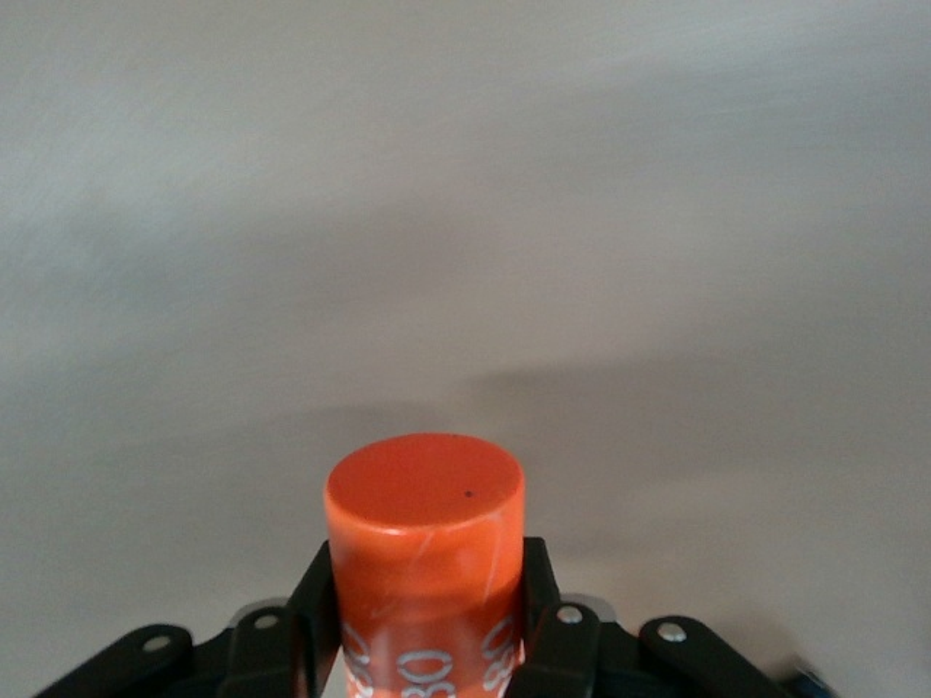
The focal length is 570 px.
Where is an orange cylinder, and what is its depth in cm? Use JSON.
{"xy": [425, 508], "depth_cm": 11.5}
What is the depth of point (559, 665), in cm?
9.3
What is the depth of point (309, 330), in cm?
18.4
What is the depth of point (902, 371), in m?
0.191
